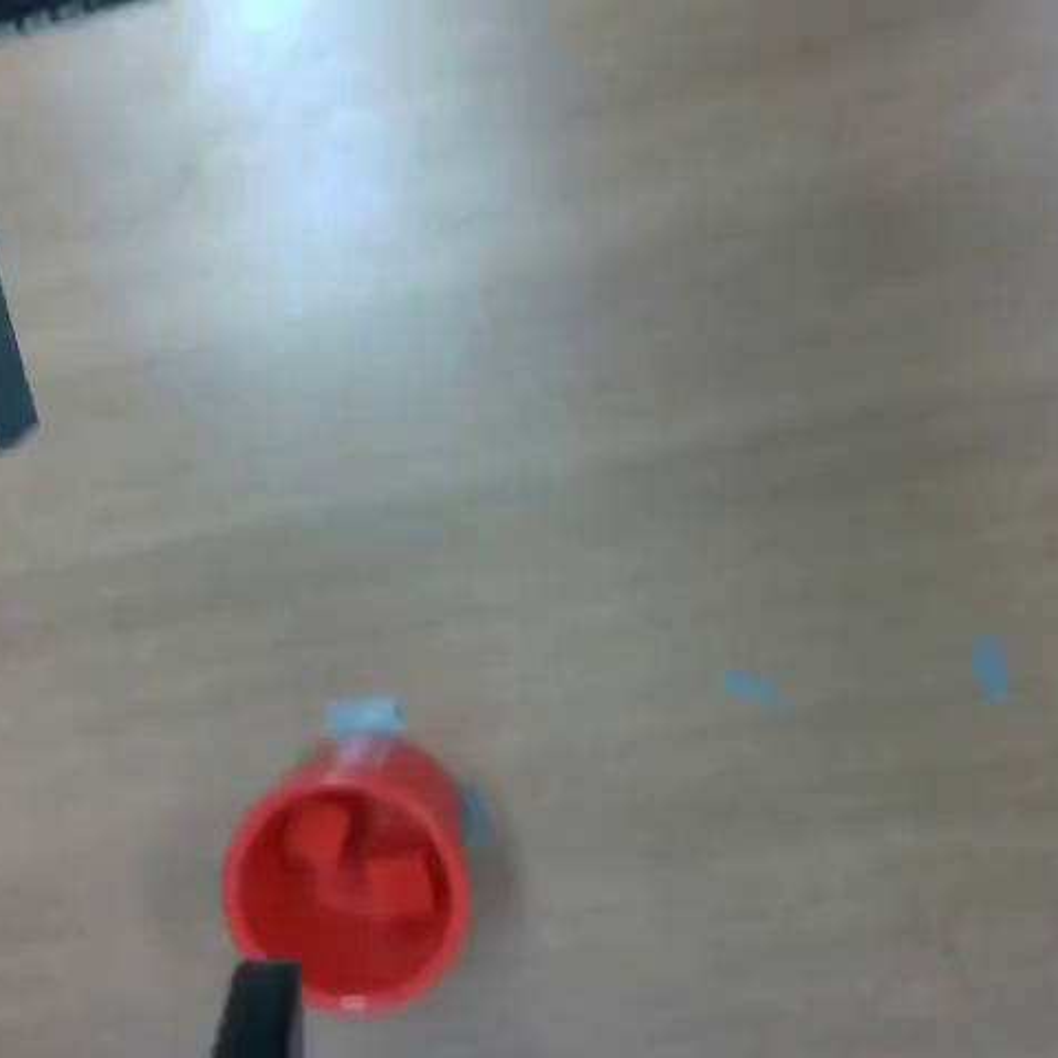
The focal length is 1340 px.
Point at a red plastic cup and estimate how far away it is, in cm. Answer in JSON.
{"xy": [347, 887], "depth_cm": 58.3}
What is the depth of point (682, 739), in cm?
56.1
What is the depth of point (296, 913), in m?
0.563
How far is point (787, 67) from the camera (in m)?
0.510
